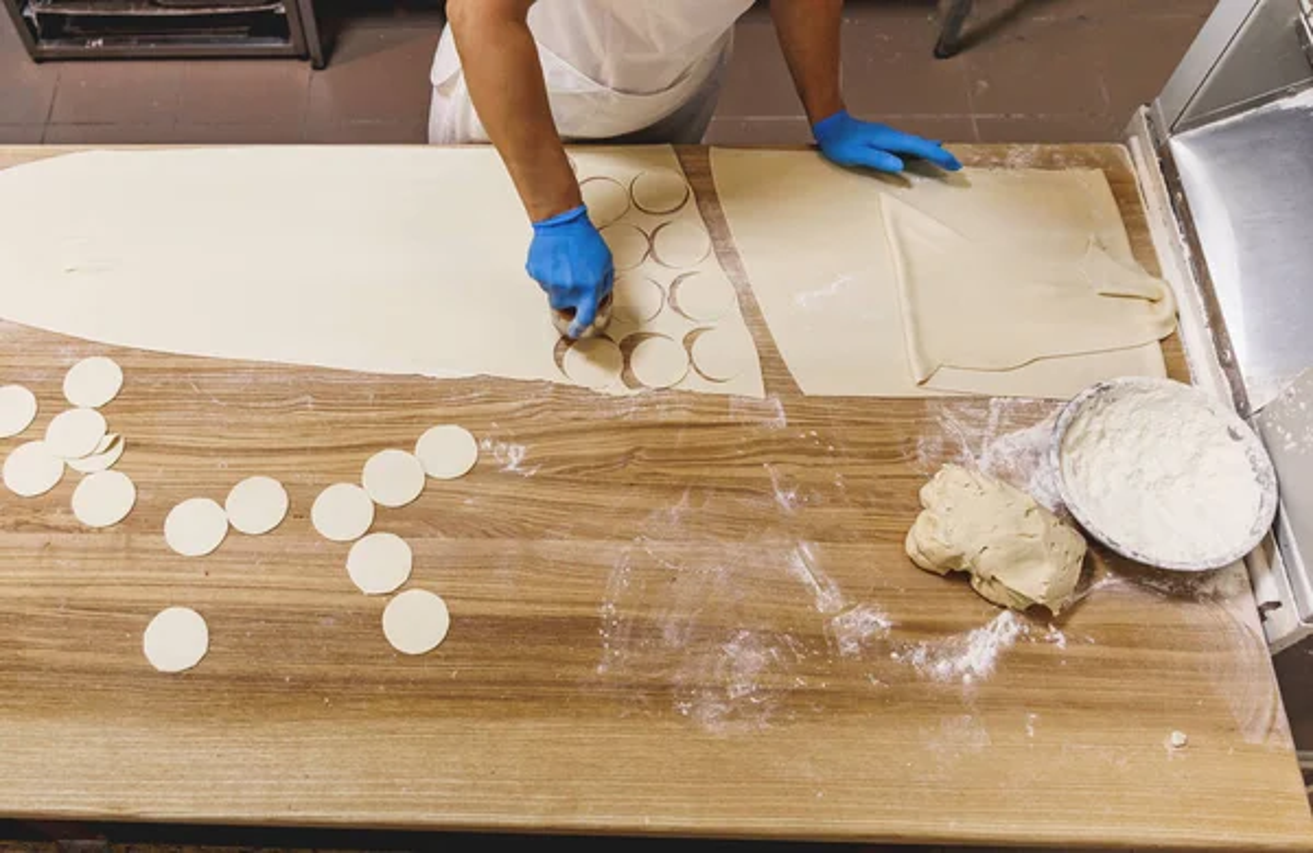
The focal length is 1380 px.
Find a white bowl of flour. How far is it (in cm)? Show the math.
Location: (1163, 473)
Endpoints: (1058, 418), (1270, 528)
Size in pixels = sqrt((1270 - 1058)^2 + (528 - 418)^2) = 239 px
Real size: about 27.6 cm
Distance = focal length * real size / size in pixels = 1380 * 27.6 / 239 = 159.4 cm
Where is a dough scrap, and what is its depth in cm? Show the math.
Location: (996, 541)
Endpoints: (922, 501), (1075, 582)
Size in pixels = sqrt((1075 - 922)^2 + (582 - 501)^2) = 173 px
Real size: about 19.2 cm
Distance = focal length * real size / size in pixels = 1380 * 19.2 / 173 = 153.2 cm
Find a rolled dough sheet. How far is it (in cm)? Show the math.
Location: (856, 267)
Endpoints: (738, 246), (1158, 346)
Size in pixels = sqrt((1158 - 738)^2 + (346 - 246)^2) = 432 px
Real size: about 55.9 cm
Distance = focal length * real size / size in pixels = 1380 * 55.9 / 432 = 178.6 cm
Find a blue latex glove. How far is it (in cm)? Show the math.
Location: (876, 145)
Endpoints: (812, 132), (961, 165)
Size in pixels = sqrt((961 - 812)^2 + (165 - 132)^2) = 153 px
Real size: about 20.2 cm
Distance = focal length * real size / size in pixels = 1380 * 20.2 / 153 = 182.2 cm
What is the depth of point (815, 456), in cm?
162.9
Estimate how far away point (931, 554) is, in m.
1.537
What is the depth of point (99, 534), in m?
1.561
